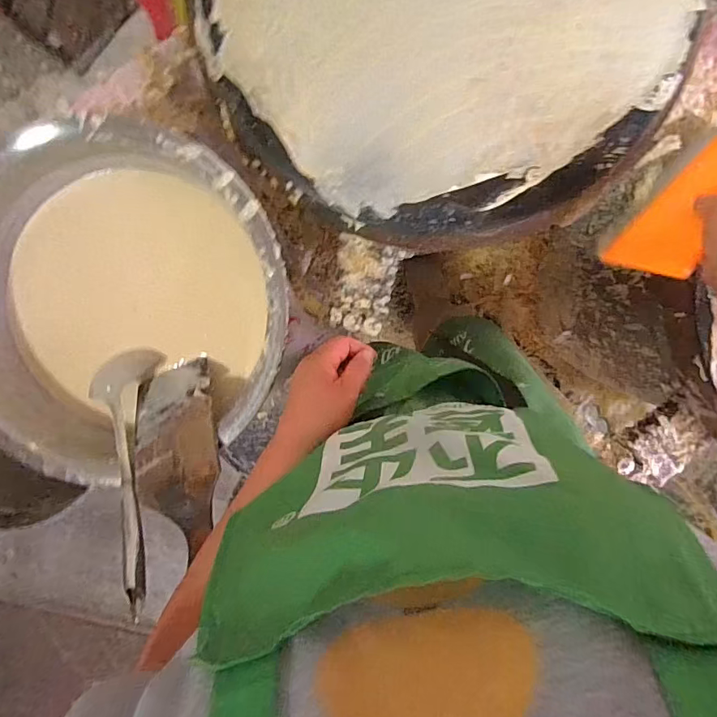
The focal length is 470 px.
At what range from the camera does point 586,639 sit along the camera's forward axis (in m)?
0.184

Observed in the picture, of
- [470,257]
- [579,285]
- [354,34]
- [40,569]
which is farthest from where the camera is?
[40,569]

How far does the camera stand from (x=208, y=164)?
59.0 cm

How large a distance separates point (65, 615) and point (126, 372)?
1.347 meters

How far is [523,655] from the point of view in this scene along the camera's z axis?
18.7cm

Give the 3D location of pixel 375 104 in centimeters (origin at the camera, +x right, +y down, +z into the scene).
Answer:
(2.2, -31.5, 57.3)

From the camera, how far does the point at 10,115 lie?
1.365 m

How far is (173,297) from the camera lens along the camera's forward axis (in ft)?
2.734

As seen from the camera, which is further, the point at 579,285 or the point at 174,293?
the point at 579,285

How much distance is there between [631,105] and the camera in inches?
22.22

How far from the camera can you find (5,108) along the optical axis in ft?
4.468

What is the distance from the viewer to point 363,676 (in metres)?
0.195

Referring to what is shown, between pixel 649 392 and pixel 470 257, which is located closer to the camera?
pixel 649 392

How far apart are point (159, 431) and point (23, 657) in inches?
59.42

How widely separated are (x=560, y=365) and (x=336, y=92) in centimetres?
104.5

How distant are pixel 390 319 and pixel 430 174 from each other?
2.580ft

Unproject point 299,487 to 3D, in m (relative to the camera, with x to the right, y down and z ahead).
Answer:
(-0.041, 0.090, 0.335)

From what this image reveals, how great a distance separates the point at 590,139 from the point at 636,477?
19.09 inches

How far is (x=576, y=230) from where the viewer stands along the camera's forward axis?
1027 millimetres

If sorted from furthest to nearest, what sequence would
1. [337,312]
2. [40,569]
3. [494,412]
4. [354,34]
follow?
[40,569], [337,312], [354,34], [494,412]

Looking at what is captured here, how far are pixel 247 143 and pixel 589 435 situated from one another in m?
0.648

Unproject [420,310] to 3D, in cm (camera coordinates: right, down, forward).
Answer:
(17.9, -14.0, 132.9)

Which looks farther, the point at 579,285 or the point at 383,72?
the point at 579,285
